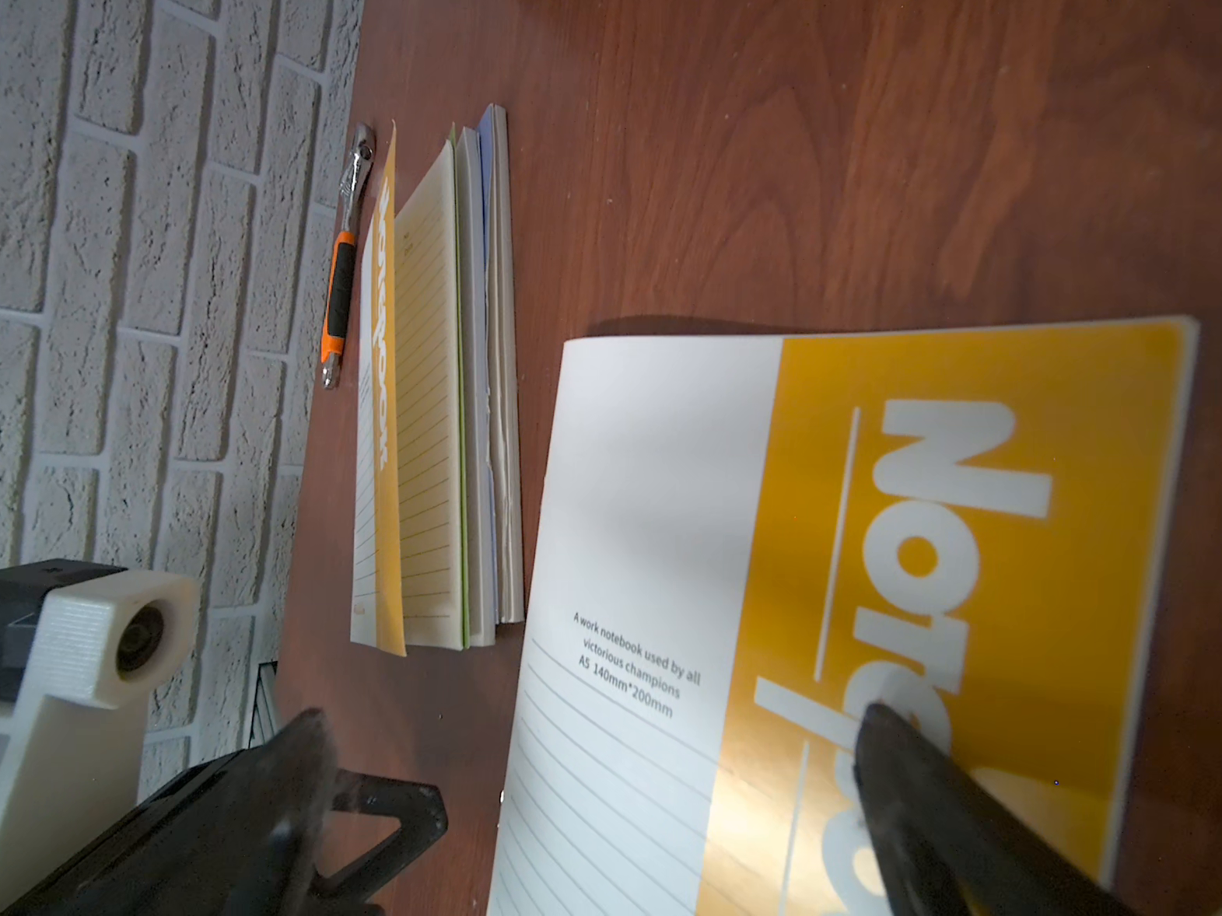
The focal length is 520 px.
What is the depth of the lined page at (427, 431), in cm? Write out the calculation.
Physical size ~ 19.7 cm
Endpoints: (422, 179), (433, 644)
Size in pixels = sqrt((433 - 422)**2 + (644 - 179)**2) = 465 px
Depth = focal length * physical size / size in pixels = 520 * 19.7 / 465 = 22.0 cm
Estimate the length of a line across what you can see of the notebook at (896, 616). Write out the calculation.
Physical size ~ 15.1 cm
Endpoints: (528, 616), (1151, 616)
Size in pixels = 1151 - 528 = 623 px
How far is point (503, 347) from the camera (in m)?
0.210
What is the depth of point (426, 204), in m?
0.245
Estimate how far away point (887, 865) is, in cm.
8.8
